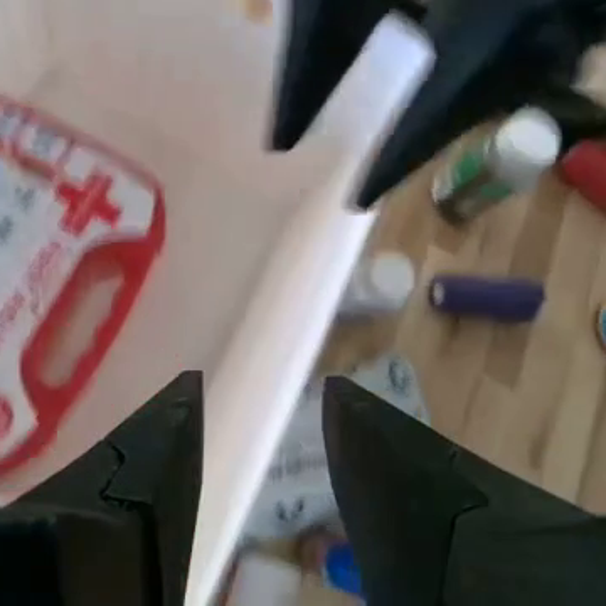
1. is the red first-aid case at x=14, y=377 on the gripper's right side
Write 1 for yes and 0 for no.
0
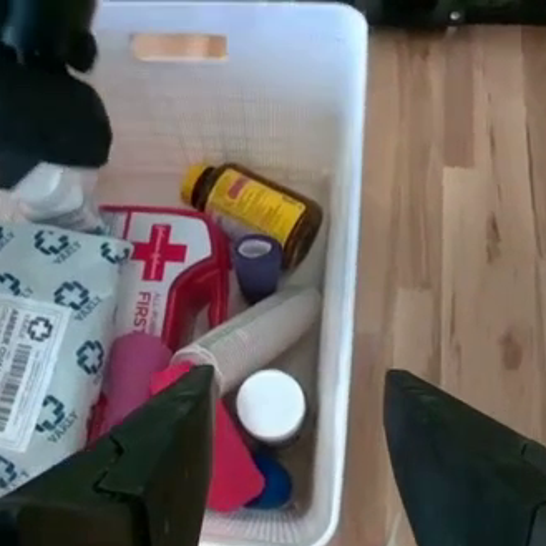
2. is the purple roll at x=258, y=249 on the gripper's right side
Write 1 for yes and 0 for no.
0
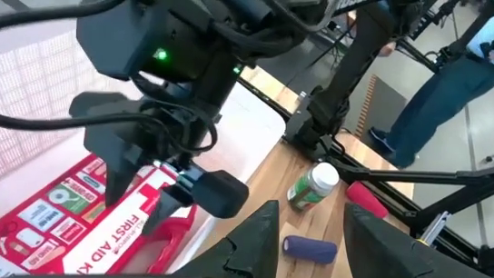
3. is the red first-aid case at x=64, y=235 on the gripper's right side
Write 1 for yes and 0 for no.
0
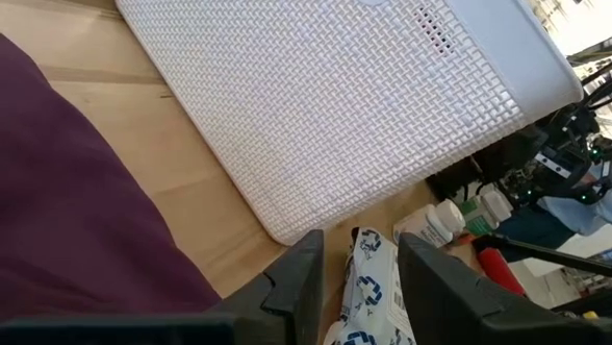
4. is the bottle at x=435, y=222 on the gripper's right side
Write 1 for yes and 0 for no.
1
